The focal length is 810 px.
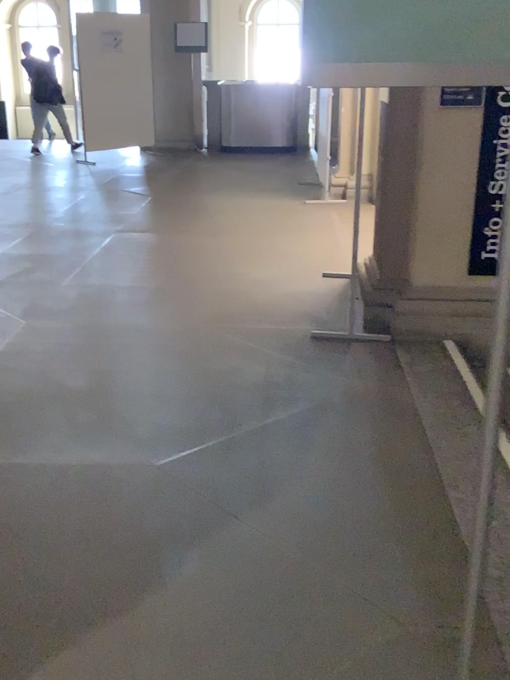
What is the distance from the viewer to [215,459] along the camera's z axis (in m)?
3.04

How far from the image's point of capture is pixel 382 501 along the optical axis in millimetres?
2771

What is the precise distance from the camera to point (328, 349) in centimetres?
411

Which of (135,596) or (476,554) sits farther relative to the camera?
(135,596)

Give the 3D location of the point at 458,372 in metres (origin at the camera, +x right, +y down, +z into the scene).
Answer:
(0.95, 0.15, 3.82)

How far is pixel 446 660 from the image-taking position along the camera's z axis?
2.06 m

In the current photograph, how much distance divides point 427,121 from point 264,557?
2.47 metres

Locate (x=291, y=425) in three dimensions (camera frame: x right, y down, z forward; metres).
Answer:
(0.15, 0.35, 3.32)

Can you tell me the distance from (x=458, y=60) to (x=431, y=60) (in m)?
0.03

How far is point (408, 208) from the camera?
4210 mm

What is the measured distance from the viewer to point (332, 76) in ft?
2.71

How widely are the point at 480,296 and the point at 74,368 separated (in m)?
2.10

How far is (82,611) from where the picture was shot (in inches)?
87.5

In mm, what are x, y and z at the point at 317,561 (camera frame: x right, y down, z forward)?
(186, 664, 2448)

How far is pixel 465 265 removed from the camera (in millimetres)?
4177

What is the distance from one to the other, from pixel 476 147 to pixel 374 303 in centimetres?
96

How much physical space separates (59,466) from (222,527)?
724mm

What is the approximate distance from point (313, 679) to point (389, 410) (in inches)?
63.6

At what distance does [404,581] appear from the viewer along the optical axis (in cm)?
236
